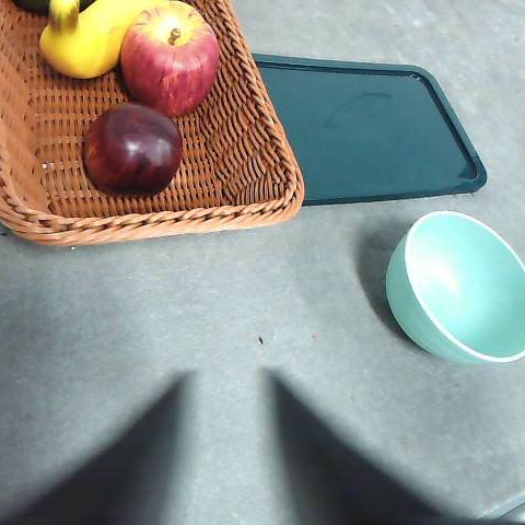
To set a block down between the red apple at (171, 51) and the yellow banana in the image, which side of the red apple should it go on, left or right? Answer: left
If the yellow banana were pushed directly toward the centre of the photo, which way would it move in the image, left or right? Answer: right
